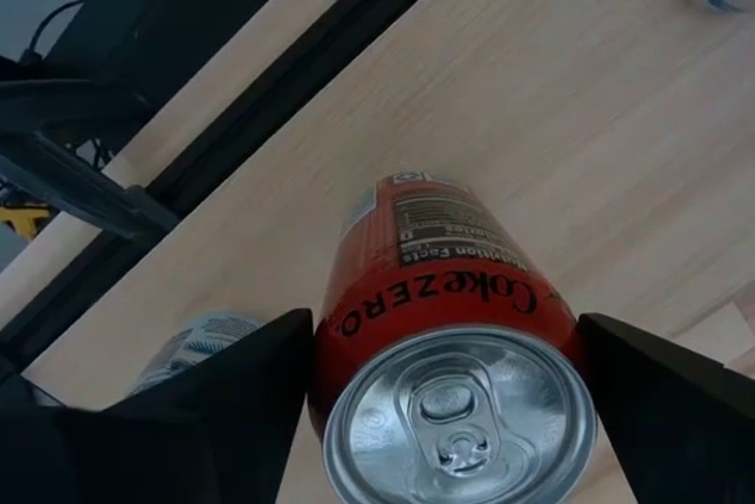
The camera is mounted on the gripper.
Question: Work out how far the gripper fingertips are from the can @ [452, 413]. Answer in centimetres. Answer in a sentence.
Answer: Measured at the fingertips, my distance to the can @ [452, 413] is 2.4 cm.

